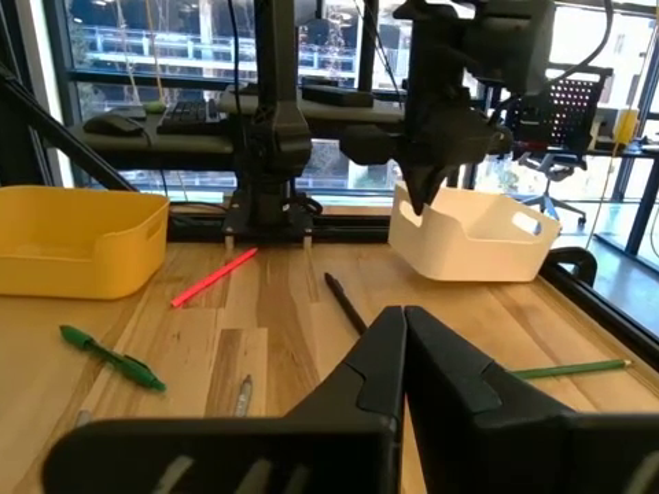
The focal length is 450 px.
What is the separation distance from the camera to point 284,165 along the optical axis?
0.60m

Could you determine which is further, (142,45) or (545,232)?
(142,45)

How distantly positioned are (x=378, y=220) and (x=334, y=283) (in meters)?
0.21

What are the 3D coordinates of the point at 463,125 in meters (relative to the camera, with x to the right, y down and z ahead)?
(0.139, -0.126, 0.451)

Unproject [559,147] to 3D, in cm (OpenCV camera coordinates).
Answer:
(120.4, -52.1, 222.8)

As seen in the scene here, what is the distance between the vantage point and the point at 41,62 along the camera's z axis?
3025 millimetres

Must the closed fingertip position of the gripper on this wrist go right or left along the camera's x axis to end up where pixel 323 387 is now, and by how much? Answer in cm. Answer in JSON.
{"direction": "left", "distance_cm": 2.0}

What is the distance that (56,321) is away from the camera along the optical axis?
1.423 ft

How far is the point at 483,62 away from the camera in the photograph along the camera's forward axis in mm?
422

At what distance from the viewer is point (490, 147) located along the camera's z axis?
461 millimetres

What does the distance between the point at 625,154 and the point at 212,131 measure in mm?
2368

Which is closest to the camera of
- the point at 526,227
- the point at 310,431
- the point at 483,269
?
the point at 310,431

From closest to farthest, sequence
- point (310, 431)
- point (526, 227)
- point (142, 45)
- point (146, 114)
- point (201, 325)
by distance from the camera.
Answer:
point (310, 431) < point (201, 325) < point (526, 227) < point (146, 114) < point (142, 45)

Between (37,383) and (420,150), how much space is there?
403 mm

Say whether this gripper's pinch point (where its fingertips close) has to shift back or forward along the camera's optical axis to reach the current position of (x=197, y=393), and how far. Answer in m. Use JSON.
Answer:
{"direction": "forward", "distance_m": 0.244}

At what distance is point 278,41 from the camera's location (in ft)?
1.81

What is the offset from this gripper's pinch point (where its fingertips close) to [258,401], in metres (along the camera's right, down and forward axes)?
(-0.073, 0.100, 0.238)

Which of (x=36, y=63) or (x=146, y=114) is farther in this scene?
(x=36, y=63)

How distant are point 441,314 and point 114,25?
349.7cm

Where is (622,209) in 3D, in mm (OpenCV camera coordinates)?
(2470, -318, 3537)

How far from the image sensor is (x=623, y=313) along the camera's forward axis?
46.2 cm

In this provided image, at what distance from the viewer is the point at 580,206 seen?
3.45 metres

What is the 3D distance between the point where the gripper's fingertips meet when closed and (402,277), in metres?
0.45

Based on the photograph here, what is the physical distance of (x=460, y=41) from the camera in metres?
0.44

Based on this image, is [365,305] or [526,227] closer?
[365,305]

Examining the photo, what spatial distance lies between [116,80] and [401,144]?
3.40 meters

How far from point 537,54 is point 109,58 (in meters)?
3.51
